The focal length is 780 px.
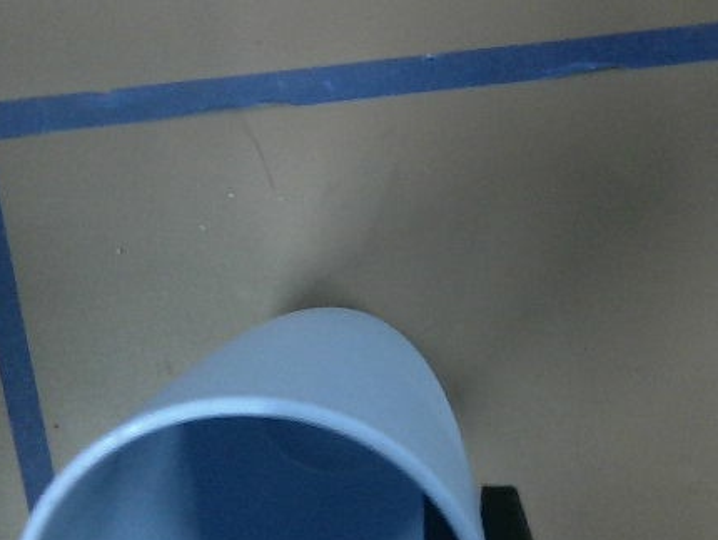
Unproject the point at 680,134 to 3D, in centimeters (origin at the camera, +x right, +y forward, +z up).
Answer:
(8.7, 20.4, 3.7)

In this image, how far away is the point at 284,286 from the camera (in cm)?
22.2

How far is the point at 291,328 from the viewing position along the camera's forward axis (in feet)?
0.607

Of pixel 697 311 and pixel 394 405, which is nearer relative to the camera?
pixel 394 405

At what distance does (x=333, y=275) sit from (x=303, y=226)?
0.016 meters

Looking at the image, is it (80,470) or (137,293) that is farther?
(137,293)

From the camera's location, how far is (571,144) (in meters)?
0.207

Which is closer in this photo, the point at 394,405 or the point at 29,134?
the point at 394,405

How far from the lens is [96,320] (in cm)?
22.9

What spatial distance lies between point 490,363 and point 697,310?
0.060m

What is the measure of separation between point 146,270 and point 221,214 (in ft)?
0.089

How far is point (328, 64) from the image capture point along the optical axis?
0.683 feet

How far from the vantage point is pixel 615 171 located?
208mm

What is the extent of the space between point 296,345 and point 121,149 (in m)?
0.090

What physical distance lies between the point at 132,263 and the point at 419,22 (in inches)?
4.09

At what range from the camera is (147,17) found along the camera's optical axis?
209 mm

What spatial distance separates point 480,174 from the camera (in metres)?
0.211

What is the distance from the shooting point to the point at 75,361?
0.760ft

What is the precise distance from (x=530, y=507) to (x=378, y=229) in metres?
0.095

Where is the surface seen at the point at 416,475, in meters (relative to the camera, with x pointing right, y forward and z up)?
(0.009, 0.125, -0.033)

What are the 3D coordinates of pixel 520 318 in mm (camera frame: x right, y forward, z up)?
(46, 219, -14)
